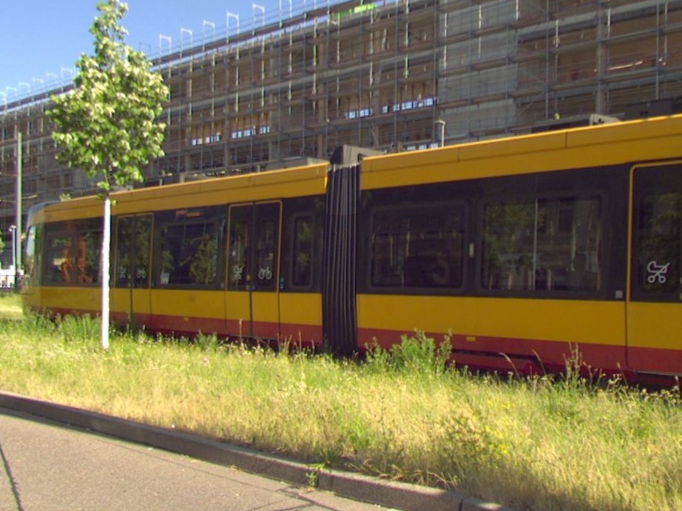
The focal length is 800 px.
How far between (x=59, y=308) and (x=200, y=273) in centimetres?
592

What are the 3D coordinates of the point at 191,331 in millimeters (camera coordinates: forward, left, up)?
(15520, 2909, -1436)

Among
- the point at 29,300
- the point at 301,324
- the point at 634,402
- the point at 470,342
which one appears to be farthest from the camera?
the point at 29,300

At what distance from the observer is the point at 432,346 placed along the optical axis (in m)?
9.99

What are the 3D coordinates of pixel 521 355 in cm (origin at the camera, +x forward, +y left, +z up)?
(1030, -233, -126)

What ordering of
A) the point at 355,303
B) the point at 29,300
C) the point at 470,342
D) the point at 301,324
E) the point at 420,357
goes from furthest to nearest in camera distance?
the point at 29,300 → the point at 301,324 → the point at 355,303 → the point at 470,342 → the point at 420,357

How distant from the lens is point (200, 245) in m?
15.5

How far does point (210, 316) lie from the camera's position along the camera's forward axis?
15088mm

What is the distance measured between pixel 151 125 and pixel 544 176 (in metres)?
6.38

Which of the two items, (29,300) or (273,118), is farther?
(273,118)

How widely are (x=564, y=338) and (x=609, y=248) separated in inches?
49.2

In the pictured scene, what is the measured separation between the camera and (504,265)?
35.8 feet

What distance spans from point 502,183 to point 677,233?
7.98 feet

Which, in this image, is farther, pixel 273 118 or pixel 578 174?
pixel 273 118

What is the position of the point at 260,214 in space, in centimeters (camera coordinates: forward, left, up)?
(1409, 142, 70)

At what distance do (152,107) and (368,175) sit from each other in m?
3.78

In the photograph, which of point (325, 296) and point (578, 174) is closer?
point (578, 174)

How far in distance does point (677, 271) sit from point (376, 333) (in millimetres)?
4598

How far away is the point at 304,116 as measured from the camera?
65.6 metres

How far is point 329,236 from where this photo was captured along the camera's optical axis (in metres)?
12.9

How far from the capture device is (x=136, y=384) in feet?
28.4

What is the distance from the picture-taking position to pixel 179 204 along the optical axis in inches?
629

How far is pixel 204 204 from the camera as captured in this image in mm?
15236
